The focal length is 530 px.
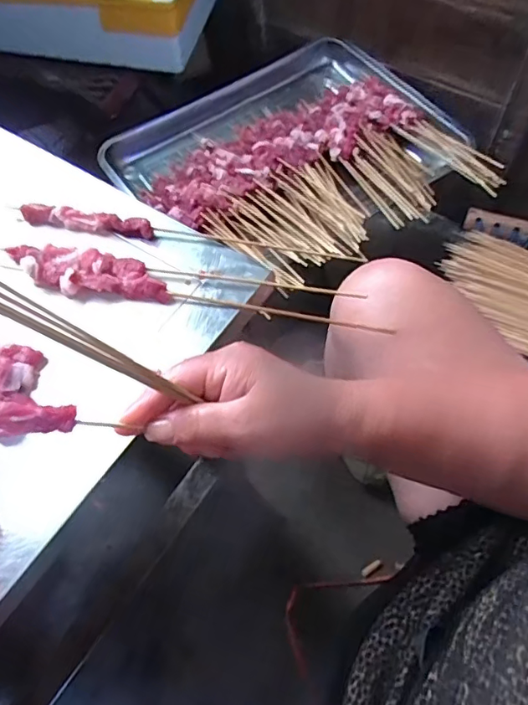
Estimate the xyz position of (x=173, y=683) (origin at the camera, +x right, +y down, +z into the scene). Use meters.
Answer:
(-0.124, 0.452, 0.727)

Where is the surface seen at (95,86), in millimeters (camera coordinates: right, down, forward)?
(-265, -418, 825)

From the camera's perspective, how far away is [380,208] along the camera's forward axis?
0.670m

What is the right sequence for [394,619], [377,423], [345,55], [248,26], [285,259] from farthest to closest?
[248,26] → [345,55] → [285,259] → [394,619] → [377,423]

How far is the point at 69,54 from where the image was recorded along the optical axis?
0.814 meters

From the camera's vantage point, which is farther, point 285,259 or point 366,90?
point 366,90

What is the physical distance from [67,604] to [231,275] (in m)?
0.630

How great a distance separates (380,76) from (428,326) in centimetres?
54.6

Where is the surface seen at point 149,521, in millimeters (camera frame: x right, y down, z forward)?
(-170, 249, 782)

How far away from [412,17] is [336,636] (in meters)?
0.941

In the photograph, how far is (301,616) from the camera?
0.730 meters

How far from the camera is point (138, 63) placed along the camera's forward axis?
815mm

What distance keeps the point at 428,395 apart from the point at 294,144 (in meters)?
0.494

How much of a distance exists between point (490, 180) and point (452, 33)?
13.33 inches

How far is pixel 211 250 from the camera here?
0.398 meters

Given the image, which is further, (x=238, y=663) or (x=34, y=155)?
(x=238, y=663)

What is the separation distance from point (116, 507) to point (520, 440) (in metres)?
0.605

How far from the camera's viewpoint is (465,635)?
297mm

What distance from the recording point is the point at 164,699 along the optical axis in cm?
71.7

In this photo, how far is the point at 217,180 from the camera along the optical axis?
2.269ft

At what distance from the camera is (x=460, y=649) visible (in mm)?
294

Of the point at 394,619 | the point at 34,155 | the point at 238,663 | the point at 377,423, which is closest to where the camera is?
the point at 377,423

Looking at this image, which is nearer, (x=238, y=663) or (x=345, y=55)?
(x=238, y=663)
